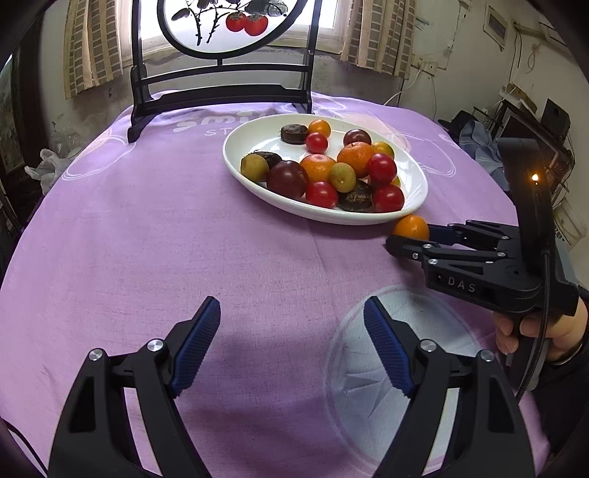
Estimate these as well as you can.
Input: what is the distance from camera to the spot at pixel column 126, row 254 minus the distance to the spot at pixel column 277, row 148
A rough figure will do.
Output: around -128 mm
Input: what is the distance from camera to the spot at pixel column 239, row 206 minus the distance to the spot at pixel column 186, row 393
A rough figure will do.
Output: around 110 mm
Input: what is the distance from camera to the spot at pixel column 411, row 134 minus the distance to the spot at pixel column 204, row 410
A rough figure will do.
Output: around 302 mm
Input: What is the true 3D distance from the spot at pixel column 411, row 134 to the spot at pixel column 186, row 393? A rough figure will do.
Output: around 556 mm
